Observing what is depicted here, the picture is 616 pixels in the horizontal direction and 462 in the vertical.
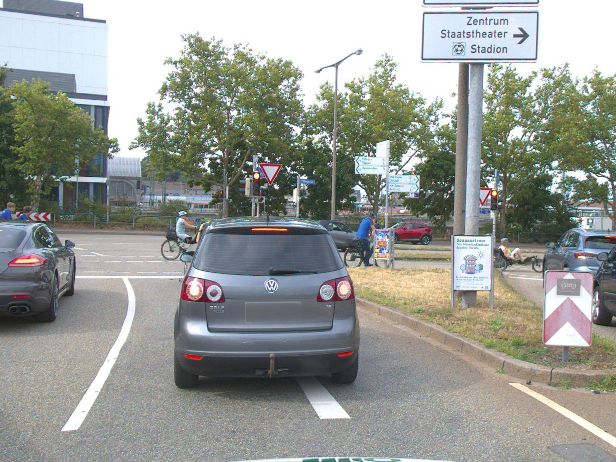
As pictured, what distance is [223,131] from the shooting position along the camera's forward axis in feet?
143

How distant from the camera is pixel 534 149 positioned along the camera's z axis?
49368 millimetres

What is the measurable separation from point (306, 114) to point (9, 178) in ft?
65.9

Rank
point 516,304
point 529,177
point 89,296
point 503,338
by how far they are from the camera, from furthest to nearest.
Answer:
point 529,177
point 89,296
point 516,304
point 503,338

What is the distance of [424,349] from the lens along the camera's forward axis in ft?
24.9

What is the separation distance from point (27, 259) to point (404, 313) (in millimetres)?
5494

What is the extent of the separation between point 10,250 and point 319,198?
3932 cm

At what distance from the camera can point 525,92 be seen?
5293 centimetres

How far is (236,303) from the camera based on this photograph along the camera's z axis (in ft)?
17.4

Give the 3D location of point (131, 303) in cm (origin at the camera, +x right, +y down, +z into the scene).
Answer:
(-316, 125, 1124)

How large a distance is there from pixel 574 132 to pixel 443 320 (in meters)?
44.3

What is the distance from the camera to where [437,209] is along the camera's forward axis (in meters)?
52.0

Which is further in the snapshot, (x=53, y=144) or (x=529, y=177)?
(x=529, y=177)

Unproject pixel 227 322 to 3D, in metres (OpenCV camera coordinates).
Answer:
(-0.68, 0.74, 5.30)

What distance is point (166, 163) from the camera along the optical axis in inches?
1687

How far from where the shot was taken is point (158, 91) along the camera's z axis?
42.3 m

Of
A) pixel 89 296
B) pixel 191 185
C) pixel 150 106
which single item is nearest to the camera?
pixel 89 296

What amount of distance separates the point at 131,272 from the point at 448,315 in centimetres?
1068

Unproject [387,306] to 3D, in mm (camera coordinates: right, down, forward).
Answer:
(1338, 1205, 10392)

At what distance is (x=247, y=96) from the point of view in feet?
151

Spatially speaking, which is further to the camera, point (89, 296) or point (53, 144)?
point (53, 144)

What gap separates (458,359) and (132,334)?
424cm

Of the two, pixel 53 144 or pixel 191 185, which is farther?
pixel 191 185
